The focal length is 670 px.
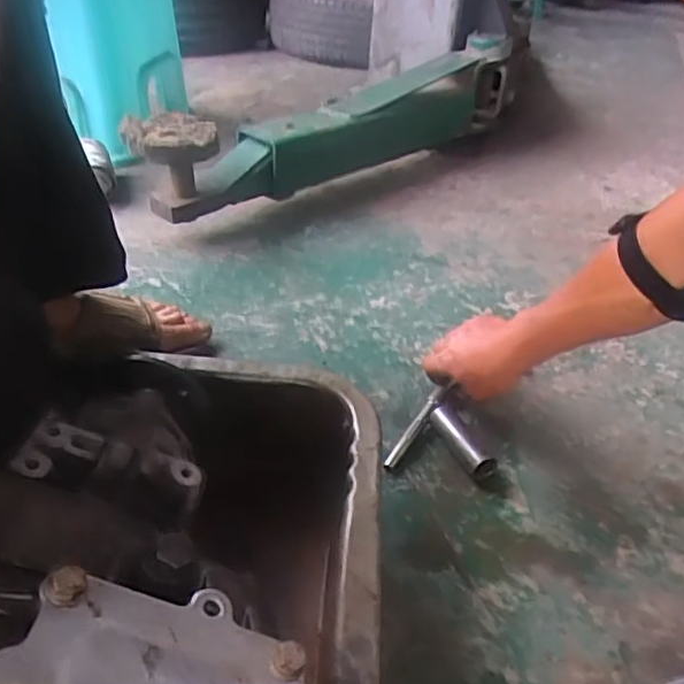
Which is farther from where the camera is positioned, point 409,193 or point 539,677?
point 409,193

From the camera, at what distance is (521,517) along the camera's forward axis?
0.583 metres

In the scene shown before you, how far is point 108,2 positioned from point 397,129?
48.6 centimetres

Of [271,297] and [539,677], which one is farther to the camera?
[271,297]

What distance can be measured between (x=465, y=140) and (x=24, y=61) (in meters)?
1.006

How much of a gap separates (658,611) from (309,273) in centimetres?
56.4

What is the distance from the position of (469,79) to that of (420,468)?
2.935ft

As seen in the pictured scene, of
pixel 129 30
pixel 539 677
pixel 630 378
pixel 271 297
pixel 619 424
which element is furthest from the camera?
pixel 129 30

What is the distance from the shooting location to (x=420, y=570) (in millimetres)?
530

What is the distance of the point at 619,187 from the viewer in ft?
4.161

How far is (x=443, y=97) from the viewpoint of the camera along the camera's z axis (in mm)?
1213

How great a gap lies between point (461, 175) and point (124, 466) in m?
0.970

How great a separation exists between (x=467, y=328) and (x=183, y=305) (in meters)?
0.358

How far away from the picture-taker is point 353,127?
3.407 feet

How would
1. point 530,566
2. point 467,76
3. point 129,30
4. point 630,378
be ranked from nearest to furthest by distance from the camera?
point 530,566 < point 630,378 < point 129,30 < point 467,76

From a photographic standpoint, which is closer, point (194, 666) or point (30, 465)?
point (194, 666)

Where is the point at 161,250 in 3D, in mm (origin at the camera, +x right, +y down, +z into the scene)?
(-248, -126, 927)

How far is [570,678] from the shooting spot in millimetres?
458

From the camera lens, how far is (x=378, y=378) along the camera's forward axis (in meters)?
0.731

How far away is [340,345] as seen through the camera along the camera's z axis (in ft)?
2.482

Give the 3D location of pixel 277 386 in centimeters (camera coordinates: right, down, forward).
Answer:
(-5.3, 3.7, 55.1)

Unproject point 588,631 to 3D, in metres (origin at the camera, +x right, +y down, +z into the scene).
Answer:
(0.184, 0.217, 0.497)

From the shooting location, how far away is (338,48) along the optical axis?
183.0cm
